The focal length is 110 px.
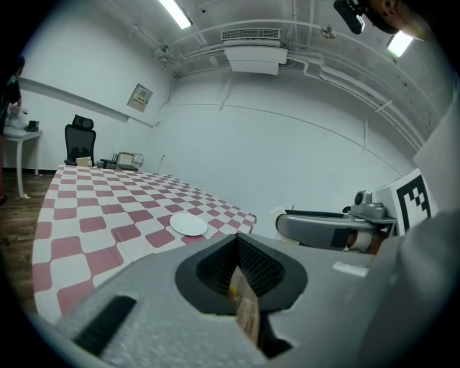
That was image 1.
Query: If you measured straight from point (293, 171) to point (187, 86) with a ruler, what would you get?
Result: Approx. 3.04 m.
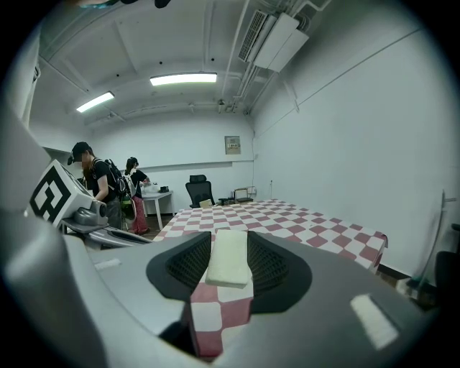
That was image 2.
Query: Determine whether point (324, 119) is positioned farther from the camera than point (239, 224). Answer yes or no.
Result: Yes.
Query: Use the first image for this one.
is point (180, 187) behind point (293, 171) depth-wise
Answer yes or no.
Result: No.
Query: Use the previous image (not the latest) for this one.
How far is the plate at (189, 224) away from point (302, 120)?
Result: Approx. 1.96 m.
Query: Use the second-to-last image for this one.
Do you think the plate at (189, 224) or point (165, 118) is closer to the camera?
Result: The plate at (189, 224).
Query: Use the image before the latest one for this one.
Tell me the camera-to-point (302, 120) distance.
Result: Approx. 1.39 m.
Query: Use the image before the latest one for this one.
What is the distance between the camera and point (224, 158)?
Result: Approx. 1.72 m.
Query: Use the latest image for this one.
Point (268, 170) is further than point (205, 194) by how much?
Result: Approx. 0.47 m.
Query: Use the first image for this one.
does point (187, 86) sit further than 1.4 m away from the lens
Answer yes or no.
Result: Yes.
